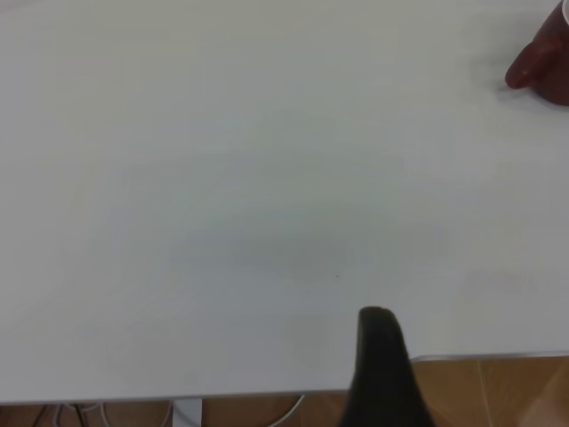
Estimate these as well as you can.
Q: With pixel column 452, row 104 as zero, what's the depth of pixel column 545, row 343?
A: -11.6 cm
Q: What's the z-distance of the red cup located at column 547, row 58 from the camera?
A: 51.1 cm
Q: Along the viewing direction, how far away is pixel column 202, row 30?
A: 61.2 cm
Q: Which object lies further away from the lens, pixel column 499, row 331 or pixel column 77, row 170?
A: pixel column 77, row 170
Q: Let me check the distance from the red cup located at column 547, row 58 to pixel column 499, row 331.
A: 25.8 cm
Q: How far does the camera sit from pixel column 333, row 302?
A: 46.2 cm
